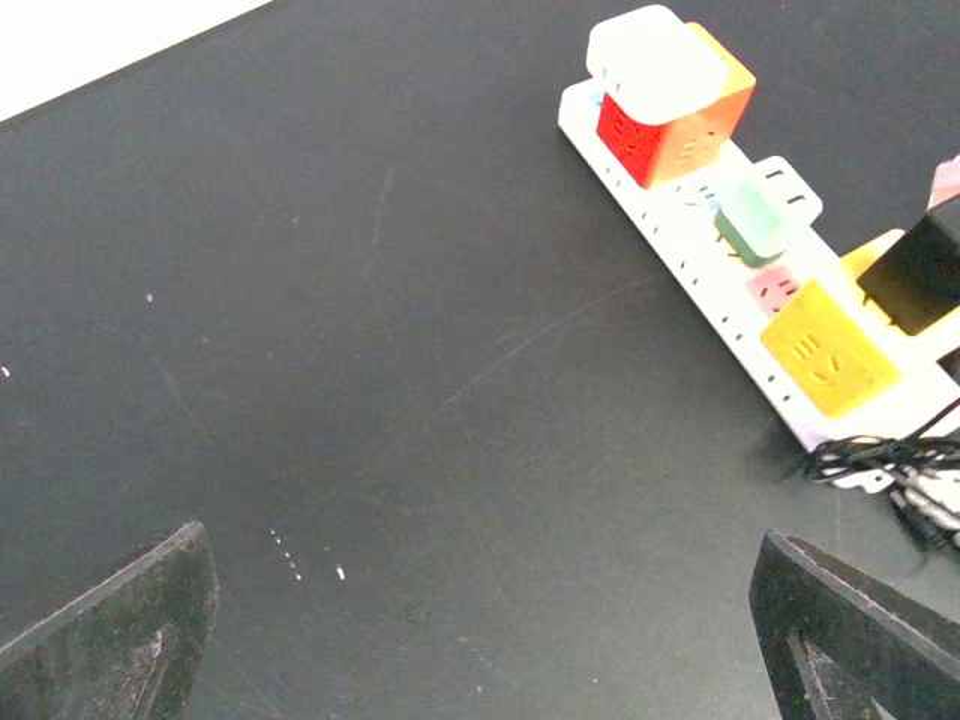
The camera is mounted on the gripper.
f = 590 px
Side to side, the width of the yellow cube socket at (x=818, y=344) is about 5.7 cm.
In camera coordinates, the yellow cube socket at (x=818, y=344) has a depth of 28.3 cm.
